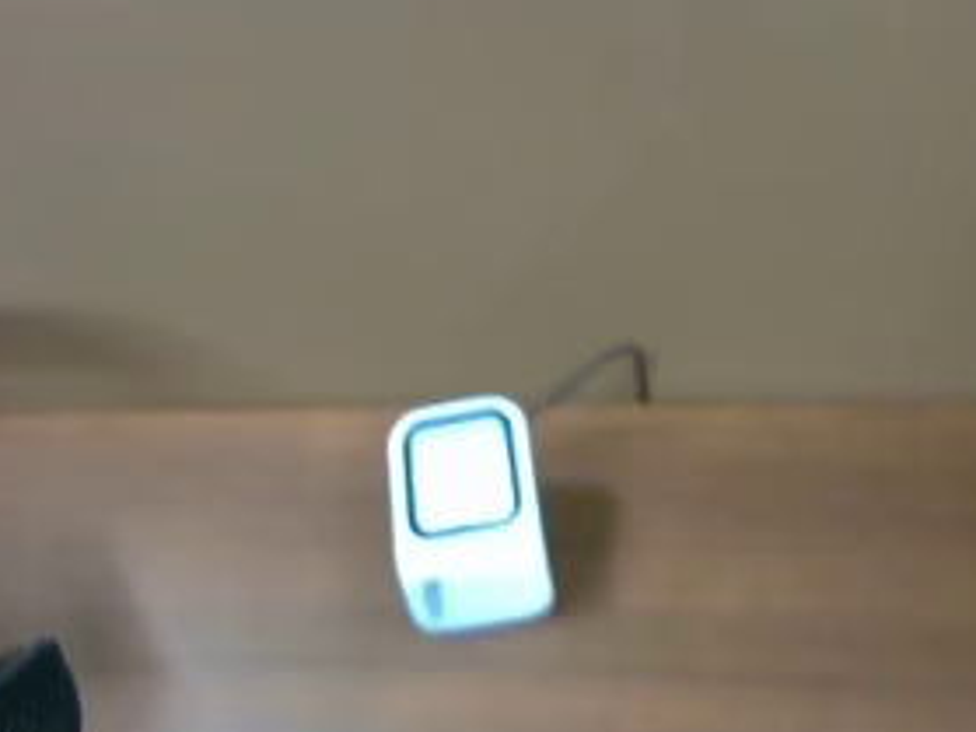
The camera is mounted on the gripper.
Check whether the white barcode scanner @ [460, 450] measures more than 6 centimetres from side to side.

Yep

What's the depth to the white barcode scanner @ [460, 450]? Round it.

Roughly 72 centimetres

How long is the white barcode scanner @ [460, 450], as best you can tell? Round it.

Roughly 14 centimetres

